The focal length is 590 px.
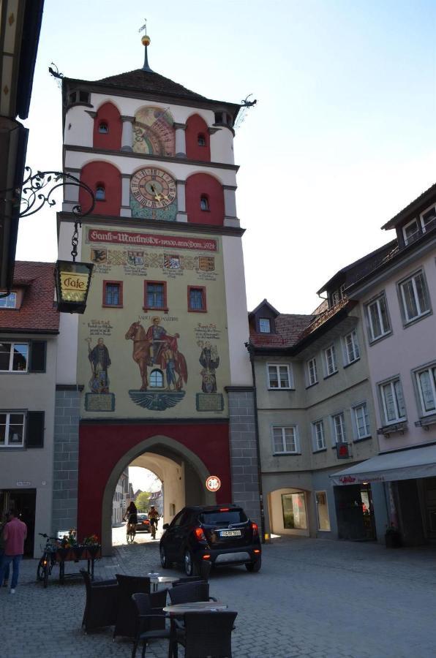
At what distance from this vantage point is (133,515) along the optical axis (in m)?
30.1

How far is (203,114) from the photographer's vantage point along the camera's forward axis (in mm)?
32875

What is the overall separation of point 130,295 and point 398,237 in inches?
480

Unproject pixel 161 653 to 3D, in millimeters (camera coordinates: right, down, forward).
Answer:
(-723, 4135, 7496)

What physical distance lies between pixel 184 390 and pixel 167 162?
12335mm

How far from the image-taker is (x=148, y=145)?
31.0 m

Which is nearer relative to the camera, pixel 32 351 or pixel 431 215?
pixel 431 215

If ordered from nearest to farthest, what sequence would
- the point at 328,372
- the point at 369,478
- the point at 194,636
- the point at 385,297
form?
the point at 194,636
the point at 369,478
the point at 385,297
the point at 328,372

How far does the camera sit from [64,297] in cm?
955

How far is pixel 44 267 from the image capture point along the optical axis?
29469mm

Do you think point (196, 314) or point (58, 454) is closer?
point (58, 454)

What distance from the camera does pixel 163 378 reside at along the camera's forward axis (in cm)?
2611

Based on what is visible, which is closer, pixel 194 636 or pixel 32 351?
pixel 194 636

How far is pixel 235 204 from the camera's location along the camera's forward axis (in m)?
31.0

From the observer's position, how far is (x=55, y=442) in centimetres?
2356

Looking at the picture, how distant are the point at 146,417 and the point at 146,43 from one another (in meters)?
26.8

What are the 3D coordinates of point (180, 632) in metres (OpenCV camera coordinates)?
(-0.42, 3.37, 6.53)

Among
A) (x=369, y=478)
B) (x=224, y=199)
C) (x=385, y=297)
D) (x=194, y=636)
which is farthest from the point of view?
(x=224, y=199)

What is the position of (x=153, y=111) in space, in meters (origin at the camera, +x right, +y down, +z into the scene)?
(-3.51, -11.80, 31.89)

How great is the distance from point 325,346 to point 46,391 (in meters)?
12.1

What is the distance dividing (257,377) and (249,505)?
5946mm

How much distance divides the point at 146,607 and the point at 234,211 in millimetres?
25746

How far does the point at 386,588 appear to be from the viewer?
444 inches
